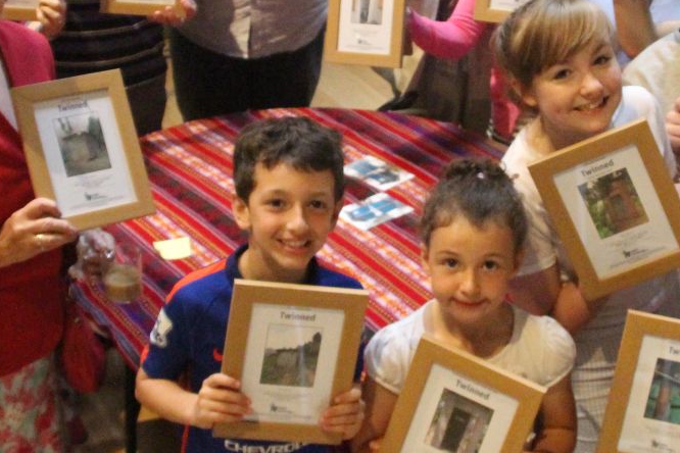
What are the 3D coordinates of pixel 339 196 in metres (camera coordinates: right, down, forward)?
(0.00, -0.05, 2.13)

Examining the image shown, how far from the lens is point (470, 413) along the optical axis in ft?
6.52

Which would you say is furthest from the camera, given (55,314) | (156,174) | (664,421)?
(156,174)

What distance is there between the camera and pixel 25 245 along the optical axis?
7.25ft

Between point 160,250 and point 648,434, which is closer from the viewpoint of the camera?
point 648,434

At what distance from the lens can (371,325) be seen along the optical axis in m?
2.49

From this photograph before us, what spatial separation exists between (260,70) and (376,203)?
0.88 metres

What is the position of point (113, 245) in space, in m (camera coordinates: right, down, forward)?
(-0.48, 0.04, 2.68)

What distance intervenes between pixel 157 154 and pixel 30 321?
884 millimetres

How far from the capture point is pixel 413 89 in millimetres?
3548

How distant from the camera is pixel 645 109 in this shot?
235 cm

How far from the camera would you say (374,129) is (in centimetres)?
331

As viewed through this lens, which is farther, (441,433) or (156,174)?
(156,174)

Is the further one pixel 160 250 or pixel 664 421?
pixel 160 250

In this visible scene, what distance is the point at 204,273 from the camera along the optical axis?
2172mm

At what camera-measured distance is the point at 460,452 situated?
2.02 m

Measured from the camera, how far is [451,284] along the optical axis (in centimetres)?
201

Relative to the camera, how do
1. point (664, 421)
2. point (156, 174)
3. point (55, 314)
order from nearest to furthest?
point (664, 421)
point (55, 314)
point (156, 174)

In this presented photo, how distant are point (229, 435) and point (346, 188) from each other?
1.07 metres

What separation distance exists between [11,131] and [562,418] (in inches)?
43.1

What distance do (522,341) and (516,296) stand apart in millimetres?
196

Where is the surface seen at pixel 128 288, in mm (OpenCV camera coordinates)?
(-435, 125, 2595)

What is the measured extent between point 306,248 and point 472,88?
1474mm
